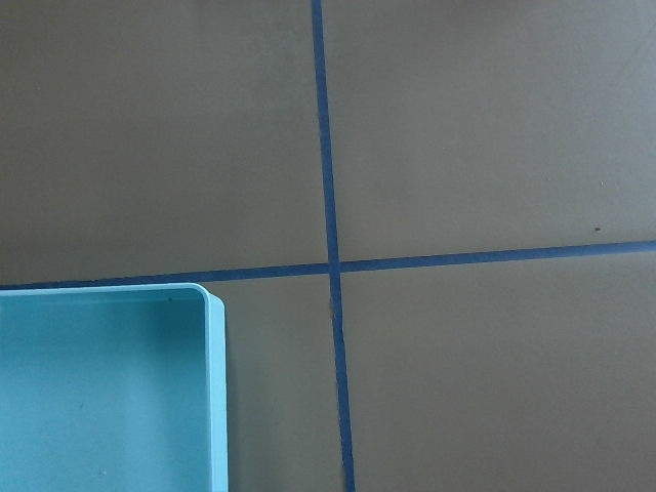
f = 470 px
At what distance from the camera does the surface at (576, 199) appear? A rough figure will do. Close to 47 cm.
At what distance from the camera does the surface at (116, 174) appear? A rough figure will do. Close to 46 cm.
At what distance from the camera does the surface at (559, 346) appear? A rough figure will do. Close to 45 cm.
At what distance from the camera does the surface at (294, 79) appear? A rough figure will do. Close to 48 cm.
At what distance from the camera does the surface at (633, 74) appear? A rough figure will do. Close to 48 cm.
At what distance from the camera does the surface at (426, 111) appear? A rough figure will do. Close to 47 cm.
